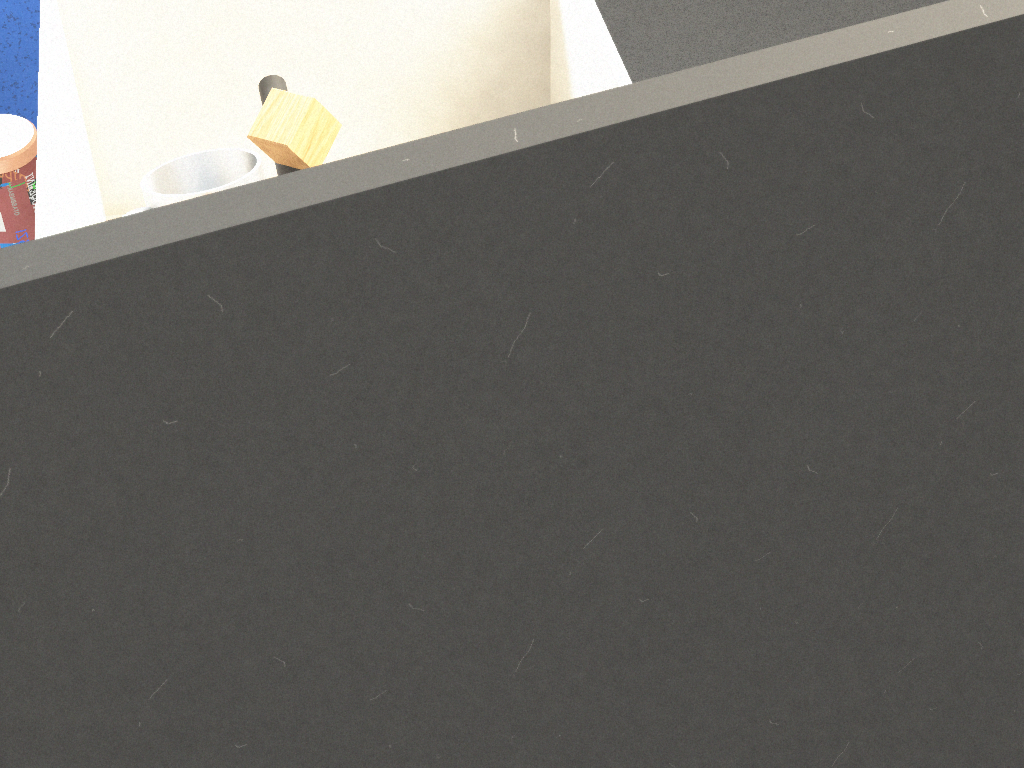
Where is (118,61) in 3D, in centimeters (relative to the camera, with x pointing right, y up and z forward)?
(-30.8, 25.3, 130.6)

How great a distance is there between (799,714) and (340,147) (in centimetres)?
70.4

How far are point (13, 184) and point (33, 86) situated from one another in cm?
44.1

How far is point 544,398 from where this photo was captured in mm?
643

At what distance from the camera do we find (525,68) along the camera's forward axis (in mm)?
1383

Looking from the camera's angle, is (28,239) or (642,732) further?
(28,239)

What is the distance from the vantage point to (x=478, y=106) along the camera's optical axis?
55.07 inches

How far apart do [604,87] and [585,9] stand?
6.8 centimetres

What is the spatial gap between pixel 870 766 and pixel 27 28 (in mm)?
1101

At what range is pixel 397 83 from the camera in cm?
136.8

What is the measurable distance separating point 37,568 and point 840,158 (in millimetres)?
330

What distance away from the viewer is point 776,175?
61.8 centimetres

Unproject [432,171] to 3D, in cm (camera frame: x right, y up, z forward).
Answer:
(-2.6, 7.0, 55.1)

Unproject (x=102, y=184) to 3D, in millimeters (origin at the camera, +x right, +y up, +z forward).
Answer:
(-339, 165, 1379)

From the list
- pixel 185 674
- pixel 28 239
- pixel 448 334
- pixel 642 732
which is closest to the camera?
pixel 448 334

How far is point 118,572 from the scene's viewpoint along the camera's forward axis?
0.607 m

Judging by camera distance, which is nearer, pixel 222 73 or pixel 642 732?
pixel 642 732

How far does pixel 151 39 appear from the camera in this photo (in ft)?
4.260

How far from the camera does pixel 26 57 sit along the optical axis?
64.33 inches

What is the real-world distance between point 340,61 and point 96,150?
0.695 ft

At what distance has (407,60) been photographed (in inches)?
53.37

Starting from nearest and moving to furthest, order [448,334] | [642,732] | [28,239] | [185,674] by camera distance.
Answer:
[448,334] → [185,674] → [642,732] → [28,239]

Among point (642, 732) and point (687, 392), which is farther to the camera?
point (642, 732)
